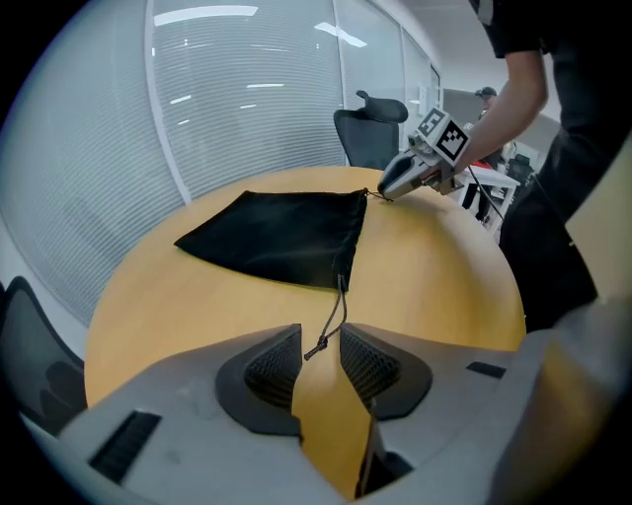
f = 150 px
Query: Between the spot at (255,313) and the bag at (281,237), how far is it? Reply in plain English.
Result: 12.3 centimeters
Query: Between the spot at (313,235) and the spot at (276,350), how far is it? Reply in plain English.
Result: 17.4 centimeters
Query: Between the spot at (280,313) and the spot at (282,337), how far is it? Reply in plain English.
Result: 6.8 centimeters
